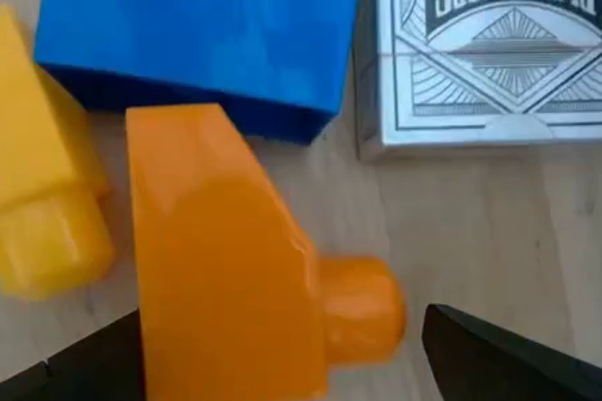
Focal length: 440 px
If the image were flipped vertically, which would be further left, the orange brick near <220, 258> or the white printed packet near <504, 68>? the orange brick
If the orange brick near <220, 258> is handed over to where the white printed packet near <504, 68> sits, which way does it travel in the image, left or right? right
